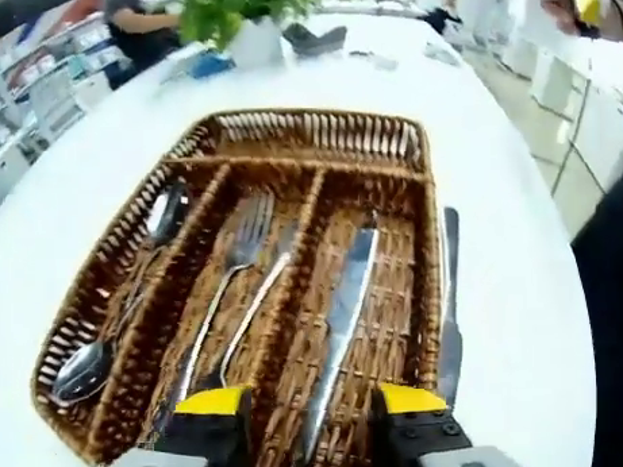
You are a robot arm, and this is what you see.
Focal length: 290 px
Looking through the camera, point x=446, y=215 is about 244 millimetres away.
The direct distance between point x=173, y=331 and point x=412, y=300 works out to 174 millimetres.
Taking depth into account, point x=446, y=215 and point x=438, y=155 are 105 millimetres apart.
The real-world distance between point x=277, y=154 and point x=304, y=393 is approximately 248 millimetres.
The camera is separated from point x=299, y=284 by 184 millimetres.
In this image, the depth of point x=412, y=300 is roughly 189 millimetres.
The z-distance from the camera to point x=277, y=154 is 313 millimetres.
